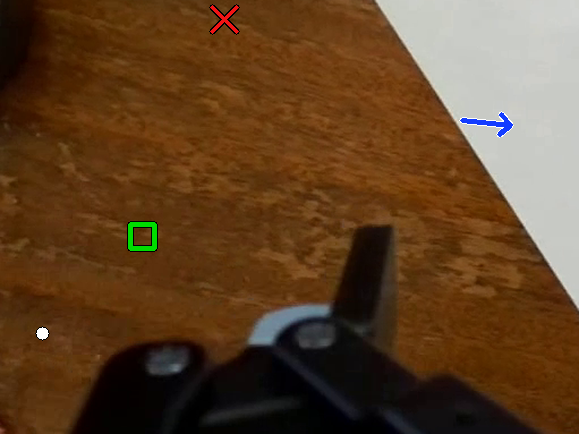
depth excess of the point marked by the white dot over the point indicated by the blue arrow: 5.5 centimetres
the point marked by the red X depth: 34.9 centimetres
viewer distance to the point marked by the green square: 36.6 centimetres
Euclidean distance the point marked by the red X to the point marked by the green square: 9.6 centimetres
